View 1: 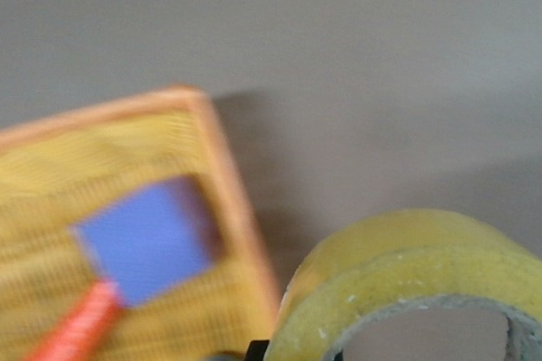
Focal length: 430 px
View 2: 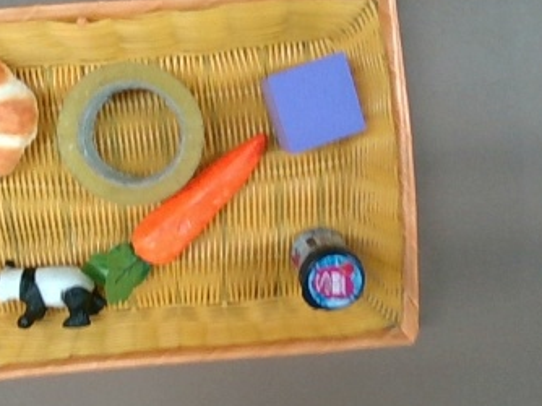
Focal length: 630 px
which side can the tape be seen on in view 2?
left

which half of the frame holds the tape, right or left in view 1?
right

